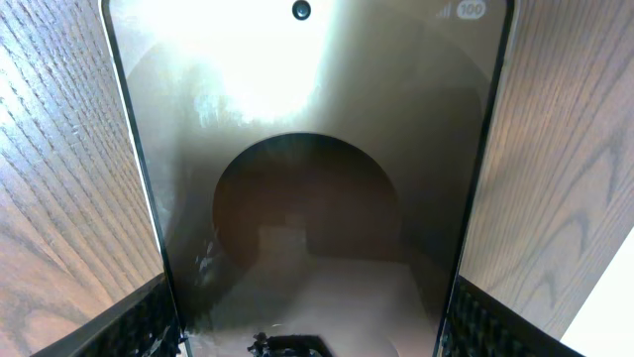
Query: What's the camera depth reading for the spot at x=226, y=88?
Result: roughly 68 mm
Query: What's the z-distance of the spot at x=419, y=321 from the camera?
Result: roughly 91 mm
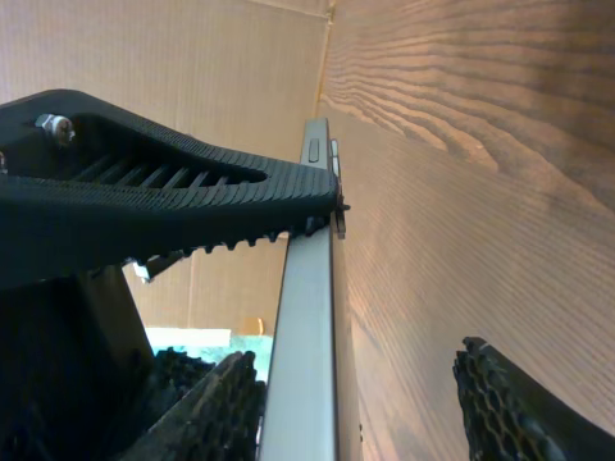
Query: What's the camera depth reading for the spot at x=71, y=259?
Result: roughly 65 mm
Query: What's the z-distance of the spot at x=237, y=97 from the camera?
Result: roughly 661 mm
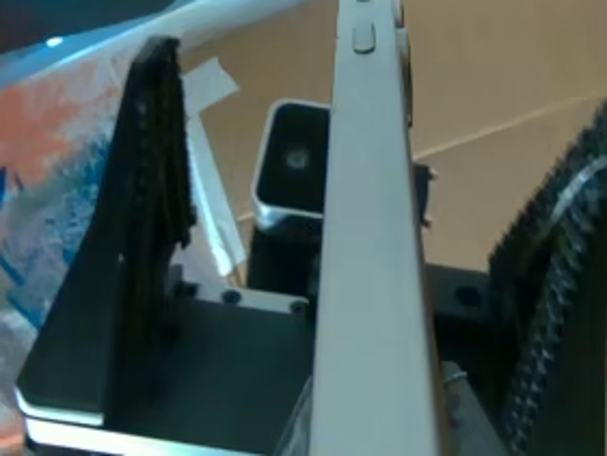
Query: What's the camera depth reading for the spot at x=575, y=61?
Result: roughly 670 mm
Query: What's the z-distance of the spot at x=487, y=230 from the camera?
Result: roughly 716 mm
